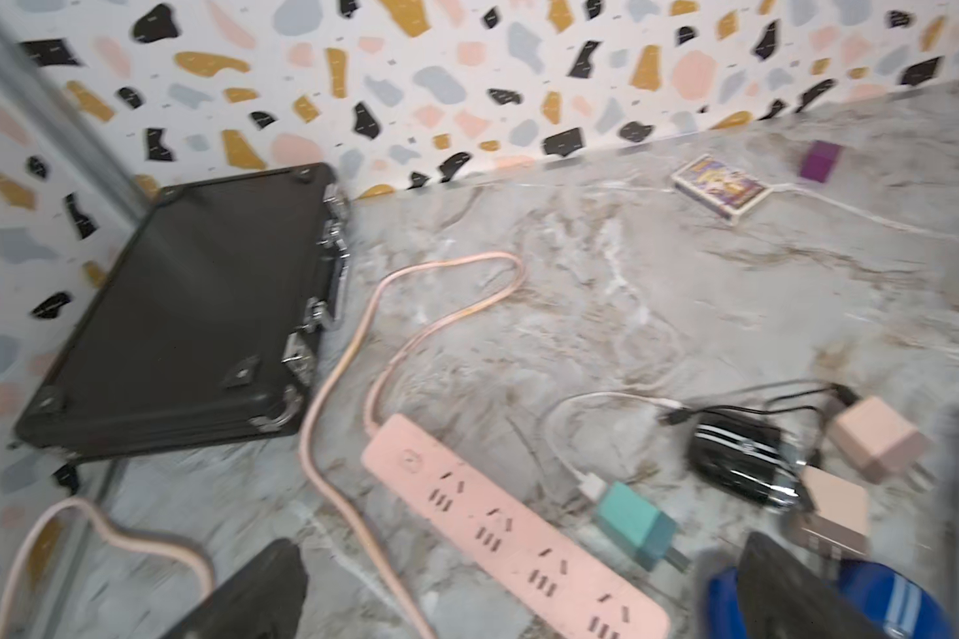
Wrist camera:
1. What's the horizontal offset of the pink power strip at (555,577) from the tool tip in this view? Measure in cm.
2.2 to the right
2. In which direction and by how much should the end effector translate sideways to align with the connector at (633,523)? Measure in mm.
71 to the right
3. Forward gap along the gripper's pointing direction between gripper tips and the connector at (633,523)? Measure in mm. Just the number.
125
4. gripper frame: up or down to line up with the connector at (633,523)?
down
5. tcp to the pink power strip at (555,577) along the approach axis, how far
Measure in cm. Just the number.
10.8
